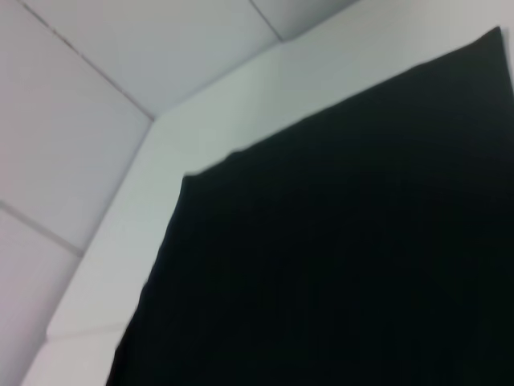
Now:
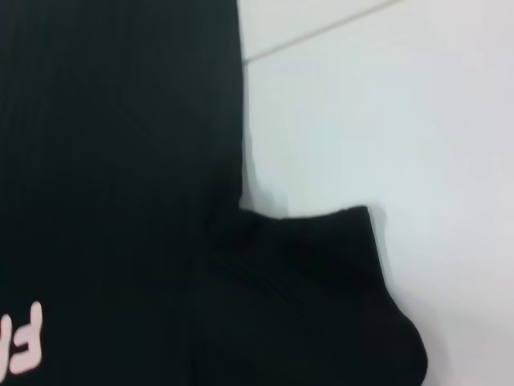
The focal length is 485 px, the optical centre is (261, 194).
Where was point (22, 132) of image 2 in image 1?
[293, 277]
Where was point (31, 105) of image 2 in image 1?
[302, 253]
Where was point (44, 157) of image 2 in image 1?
[316, 307]
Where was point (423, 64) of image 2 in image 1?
out of view
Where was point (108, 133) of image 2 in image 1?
[384, 296]
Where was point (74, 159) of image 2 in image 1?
[348, 316]
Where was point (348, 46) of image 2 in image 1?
out of view
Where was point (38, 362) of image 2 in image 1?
out of view
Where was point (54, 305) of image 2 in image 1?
out of view
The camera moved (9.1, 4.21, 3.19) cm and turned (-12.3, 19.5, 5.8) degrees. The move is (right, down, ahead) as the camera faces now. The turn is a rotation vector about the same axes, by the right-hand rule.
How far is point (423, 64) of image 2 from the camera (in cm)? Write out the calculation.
Match in image 1: out of view, so can't triangulate
Estimated depth ≈ 30.9 cm
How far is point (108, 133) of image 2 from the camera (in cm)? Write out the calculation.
Match in image 1: (384, 296)
Lens distortion: small
With the camera's turn undone = (384, 296) rotated by (12.3, -19.5, -5.8) degrees = (219, 184)
Disparity in x = 219 - 108 = 111 px
Pixels from centre = 219 - 261 = -42 px
Depth = (focal length · move right - pixels from centre · move ahead) / disparity = (485 · 9.1 - (-42) · 3.19) / 111 = (4413.5 - (-133.98)) / 111 = 4547.48 / 111 = 41.0 cm
